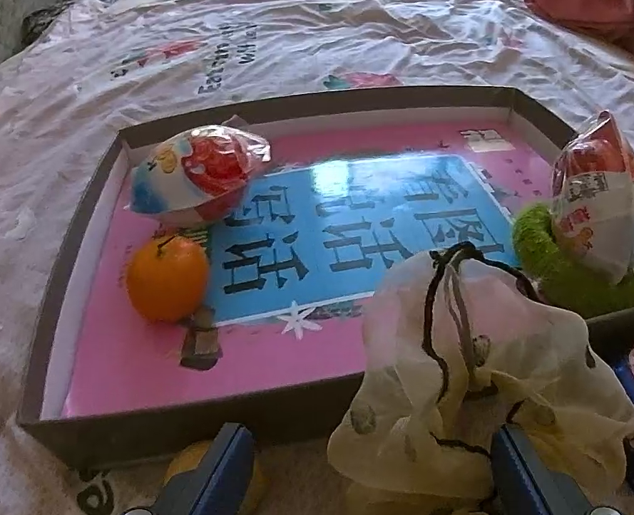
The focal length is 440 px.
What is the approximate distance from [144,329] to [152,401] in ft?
0.125

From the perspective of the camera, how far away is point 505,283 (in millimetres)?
109

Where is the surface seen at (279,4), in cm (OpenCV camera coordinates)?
(-7.1, -40.8, 62.4)

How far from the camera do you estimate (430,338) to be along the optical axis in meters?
0.101

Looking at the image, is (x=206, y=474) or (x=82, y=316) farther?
(x=82, y=316)

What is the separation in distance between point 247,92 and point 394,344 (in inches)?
13.25

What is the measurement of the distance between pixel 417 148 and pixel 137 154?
0.635ft

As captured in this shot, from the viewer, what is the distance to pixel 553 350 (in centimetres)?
10.1

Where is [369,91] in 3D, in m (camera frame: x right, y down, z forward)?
(0.034, -0.120, 0.300)

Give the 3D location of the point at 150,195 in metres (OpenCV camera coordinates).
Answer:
(-0.082, -0.032, 0.206)

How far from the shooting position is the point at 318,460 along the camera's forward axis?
0.448ft

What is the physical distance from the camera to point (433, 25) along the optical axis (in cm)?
54.6

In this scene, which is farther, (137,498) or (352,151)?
(352,151)

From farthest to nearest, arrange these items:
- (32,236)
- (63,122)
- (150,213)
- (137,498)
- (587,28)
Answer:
(587,28), (63,122), (32,236), (150,213), (137,498)

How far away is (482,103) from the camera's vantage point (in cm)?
31.0

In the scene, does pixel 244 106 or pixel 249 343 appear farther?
pixel 244 106

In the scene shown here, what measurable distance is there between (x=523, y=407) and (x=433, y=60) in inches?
17.34

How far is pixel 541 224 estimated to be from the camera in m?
0.184

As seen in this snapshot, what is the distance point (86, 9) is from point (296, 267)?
90.6 cm

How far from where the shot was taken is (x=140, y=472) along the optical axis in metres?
0.138

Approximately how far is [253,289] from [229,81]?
11.15 inches

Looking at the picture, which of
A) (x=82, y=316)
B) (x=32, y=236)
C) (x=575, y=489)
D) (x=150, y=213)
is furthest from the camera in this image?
(x=32, y=236)

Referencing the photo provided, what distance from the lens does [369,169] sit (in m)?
0.266
